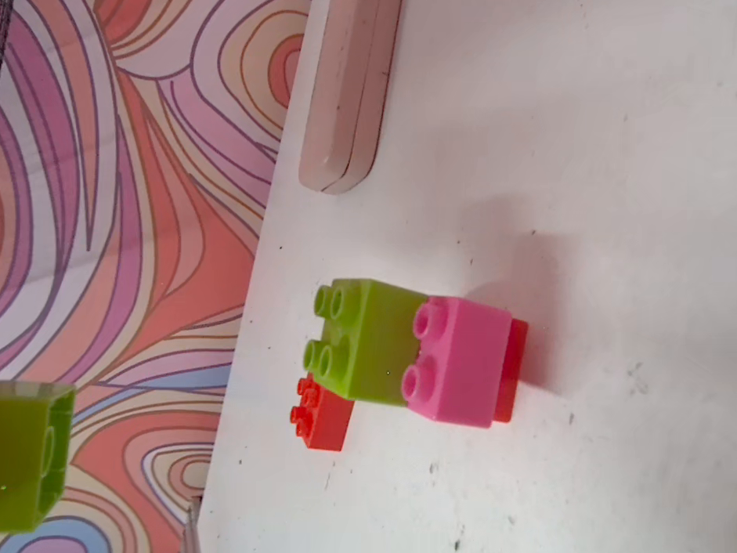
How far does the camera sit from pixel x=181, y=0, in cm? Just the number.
67.7

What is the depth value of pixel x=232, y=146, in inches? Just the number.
27.8

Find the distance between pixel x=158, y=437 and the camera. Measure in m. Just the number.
0.695

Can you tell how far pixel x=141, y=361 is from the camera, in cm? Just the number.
68.5

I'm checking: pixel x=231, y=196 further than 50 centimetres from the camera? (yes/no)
Yes.

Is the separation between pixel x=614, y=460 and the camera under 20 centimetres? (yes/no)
Yes.

